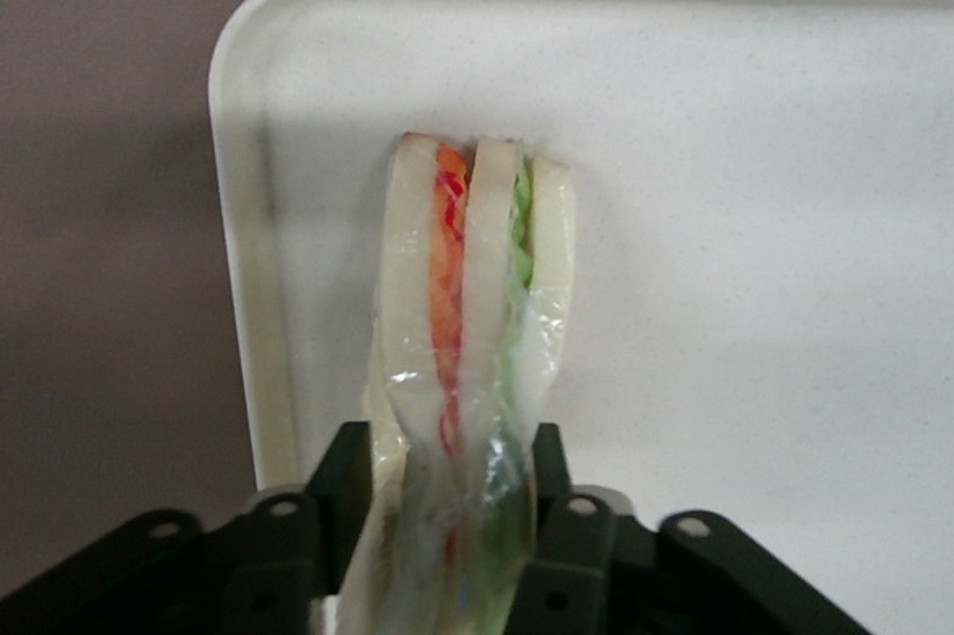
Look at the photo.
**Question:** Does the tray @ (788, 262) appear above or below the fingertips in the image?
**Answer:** above

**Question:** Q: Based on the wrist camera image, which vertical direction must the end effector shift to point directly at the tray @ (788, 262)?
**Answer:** up

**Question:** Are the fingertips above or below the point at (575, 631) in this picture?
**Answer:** above

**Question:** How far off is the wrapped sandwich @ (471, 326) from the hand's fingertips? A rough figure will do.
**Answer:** 43 millimetres

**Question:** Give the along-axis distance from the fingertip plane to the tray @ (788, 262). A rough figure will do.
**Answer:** 41 millimetres

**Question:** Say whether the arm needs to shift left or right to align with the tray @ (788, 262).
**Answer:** right

